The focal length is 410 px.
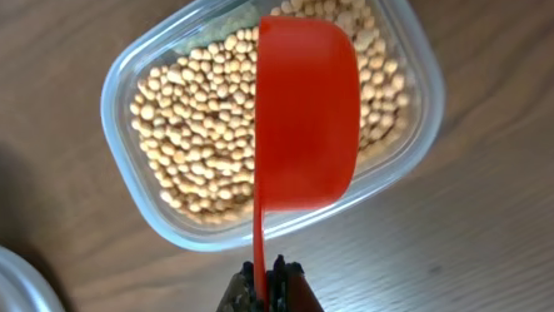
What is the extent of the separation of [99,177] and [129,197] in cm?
2.8

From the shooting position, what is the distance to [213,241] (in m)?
0.205

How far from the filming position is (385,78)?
0.670 ft

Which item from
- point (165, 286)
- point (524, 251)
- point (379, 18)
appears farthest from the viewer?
point (165, 286)

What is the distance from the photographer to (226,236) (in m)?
0.207

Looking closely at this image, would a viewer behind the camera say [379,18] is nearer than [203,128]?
Yes

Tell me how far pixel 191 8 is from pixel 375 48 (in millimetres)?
93

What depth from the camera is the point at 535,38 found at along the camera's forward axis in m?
0.240

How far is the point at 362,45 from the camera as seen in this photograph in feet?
0.664

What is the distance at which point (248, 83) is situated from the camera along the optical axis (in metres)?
0.221

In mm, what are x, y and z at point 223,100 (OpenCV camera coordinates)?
(-30, -30, 221)

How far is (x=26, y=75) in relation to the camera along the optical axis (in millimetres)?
293

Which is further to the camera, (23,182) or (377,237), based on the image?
(23,182)

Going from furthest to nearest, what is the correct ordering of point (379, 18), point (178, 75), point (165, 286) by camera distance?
point (165, 286), point (178, 75), point (379, 18)

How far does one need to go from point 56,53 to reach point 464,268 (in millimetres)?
314

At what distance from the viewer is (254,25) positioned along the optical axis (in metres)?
0.217

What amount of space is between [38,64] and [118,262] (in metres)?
0.158

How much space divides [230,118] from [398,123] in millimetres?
87

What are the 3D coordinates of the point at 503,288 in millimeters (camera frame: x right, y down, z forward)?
(139, 81, 253)

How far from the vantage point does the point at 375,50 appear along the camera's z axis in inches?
7.95

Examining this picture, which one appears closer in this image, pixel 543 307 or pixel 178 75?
pixel 178 75

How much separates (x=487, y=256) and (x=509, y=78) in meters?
0.108

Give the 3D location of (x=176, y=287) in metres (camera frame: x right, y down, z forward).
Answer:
(-0.072, 0.094, 0.288)
